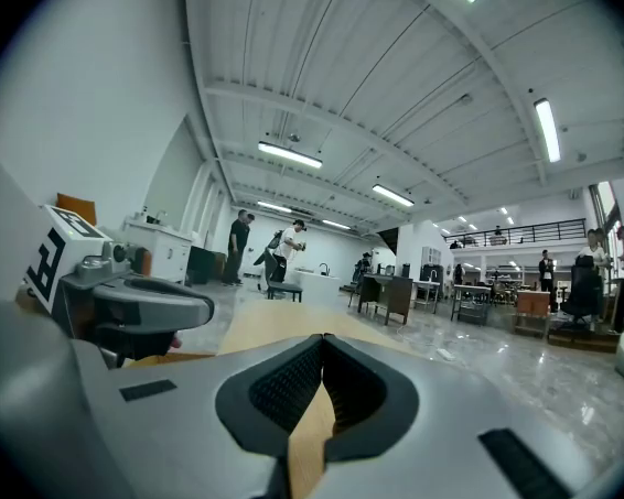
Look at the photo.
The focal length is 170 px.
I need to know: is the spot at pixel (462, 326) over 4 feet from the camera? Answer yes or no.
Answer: Yes
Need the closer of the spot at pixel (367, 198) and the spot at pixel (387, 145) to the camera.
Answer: The spot at pixel (387, 145)
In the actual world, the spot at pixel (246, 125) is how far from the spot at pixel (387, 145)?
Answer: 7.9 feet
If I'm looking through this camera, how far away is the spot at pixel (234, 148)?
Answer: 10.3 feet
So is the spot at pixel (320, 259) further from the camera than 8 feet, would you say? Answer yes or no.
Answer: Yes
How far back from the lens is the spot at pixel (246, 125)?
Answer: 8.0 feet
